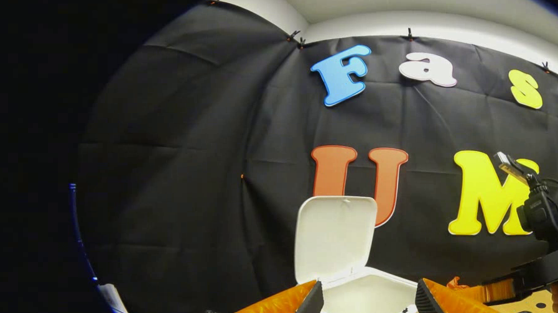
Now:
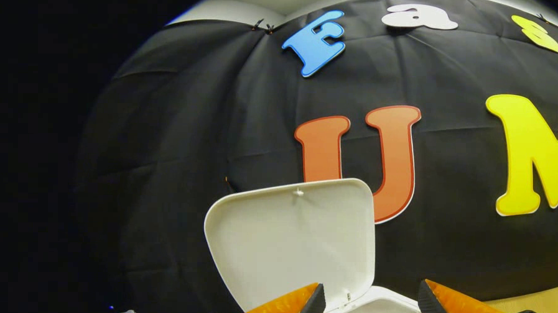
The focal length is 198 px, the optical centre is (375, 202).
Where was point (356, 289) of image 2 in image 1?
[355, 267]
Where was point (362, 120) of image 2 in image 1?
[366, 154]
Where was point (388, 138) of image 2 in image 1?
[382, 171]
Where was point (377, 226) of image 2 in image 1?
hidden
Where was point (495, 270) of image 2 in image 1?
[444, 273]
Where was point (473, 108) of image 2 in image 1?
[445, 158]
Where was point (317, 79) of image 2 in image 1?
[336, 110]
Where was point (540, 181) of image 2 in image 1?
[483, 213]
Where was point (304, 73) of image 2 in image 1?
[326, 102]
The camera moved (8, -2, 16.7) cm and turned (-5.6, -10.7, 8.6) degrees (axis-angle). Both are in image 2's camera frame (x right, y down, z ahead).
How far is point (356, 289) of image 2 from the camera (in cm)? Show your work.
In image 1: (355, 267)
Lens distortion: too large to triangulate
Depth by eye ≈ 24.5 cm
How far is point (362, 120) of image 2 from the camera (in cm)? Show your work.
In image 1: (366, 154)
Lens distortion: too large to triangulate
Depth by eye ≈ 40.5 cm
